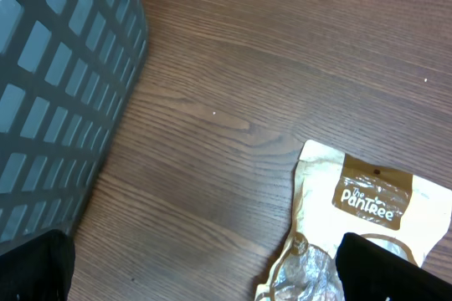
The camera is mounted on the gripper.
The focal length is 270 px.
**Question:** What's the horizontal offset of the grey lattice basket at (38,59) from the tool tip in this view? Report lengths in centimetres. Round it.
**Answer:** 9 centimetres to the left

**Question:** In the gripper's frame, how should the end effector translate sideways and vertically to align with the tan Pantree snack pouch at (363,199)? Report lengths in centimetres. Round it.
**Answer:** 17 centimetres to the right, 9 centimetres down

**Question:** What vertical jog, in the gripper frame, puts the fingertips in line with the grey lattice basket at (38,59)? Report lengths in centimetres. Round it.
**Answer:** 5 centimetres up

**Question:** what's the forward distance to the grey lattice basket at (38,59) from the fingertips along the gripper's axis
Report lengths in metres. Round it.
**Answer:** 0.09 metres

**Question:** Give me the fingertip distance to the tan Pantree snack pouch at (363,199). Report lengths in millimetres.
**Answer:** 246 millimetres

